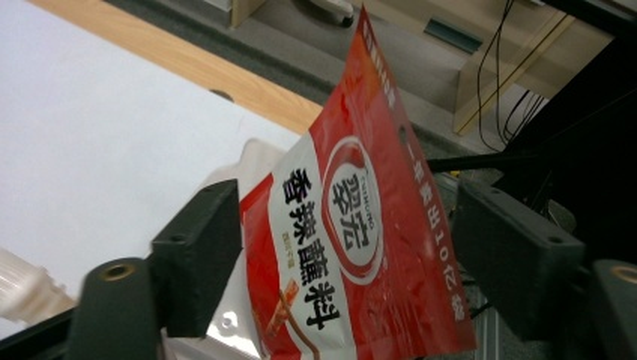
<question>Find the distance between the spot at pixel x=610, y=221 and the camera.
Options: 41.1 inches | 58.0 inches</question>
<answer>41.1 inches</answer>
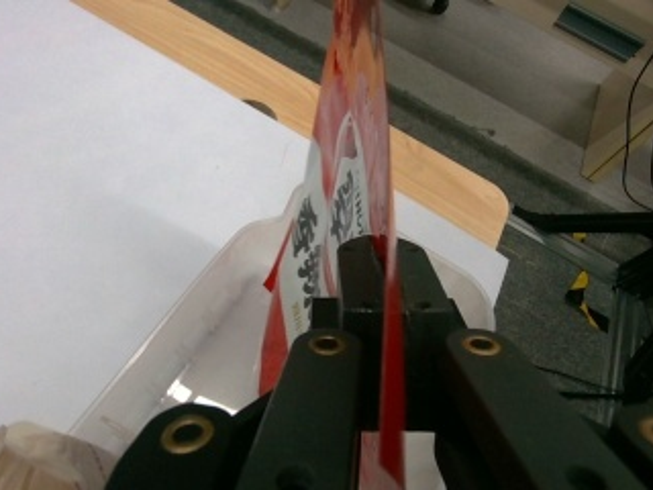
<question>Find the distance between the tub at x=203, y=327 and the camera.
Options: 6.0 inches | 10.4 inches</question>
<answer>10.4 inches</answer>
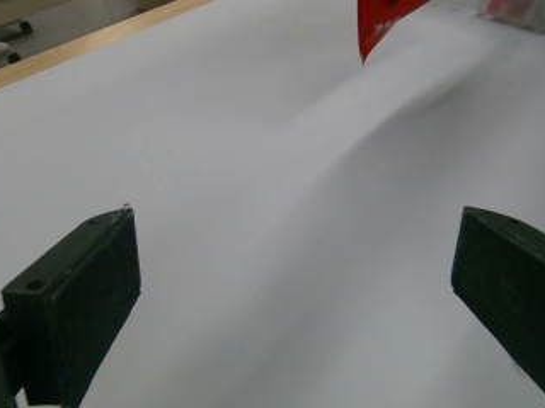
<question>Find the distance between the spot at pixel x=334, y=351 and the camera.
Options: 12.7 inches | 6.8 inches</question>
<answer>6.8 inches</answer>
